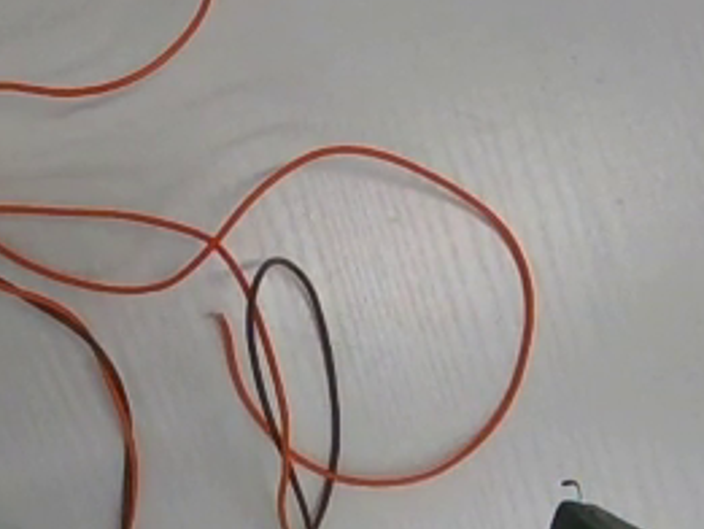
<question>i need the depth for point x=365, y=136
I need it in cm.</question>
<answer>29.1 centimeters.</answer>
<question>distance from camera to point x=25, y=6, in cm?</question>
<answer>27.6 centimeters.</answer>
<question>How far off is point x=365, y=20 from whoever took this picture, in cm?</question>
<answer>29.2 centimeters.</answer>
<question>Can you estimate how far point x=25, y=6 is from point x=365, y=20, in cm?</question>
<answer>8.9 centimeters.</answer>
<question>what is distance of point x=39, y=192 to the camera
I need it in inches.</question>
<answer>10.8 inches.</answer>
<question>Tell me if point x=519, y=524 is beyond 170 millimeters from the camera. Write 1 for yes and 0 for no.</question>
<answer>1</answer>
